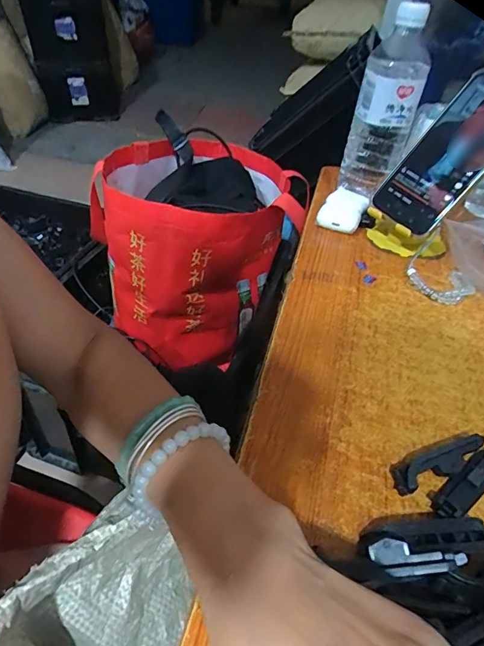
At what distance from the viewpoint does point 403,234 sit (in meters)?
0.470

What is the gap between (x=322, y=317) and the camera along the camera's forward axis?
1.265 feet

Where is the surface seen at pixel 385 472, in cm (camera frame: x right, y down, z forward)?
(9.3, 9.7, 27.2)

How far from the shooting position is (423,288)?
1.391 ft

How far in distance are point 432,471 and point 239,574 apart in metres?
0.169

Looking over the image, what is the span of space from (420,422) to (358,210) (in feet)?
0.992

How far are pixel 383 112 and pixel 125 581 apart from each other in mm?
533

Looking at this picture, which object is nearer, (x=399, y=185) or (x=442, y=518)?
(x=442, y=518)

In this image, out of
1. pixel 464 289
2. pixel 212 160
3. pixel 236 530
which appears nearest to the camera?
pixel 236 530

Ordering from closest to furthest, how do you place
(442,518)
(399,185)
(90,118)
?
(442,518) < (399,185) < (90,118)

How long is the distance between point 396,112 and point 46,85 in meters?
2.577

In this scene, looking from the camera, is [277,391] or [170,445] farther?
[277,391]

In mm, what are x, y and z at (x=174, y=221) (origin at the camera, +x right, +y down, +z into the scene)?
(-88, -133, 547)

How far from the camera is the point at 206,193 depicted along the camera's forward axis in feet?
2.219

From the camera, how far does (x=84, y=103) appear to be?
2.411 metres

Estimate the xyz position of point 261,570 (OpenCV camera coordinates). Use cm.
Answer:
(0.8, 9.4, 15.7)

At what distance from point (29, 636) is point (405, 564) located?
0.756 ft

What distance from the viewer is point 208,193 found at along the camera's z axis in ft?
2.241

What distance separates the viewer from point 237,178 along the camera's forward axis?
2.329 ft

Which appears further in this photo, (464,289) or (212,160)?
(212,160)

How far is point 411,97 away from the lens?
1.492 ft

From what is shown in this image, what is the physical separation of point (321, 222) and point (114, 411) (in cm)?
36.1

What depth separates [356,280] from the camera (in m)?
0.433
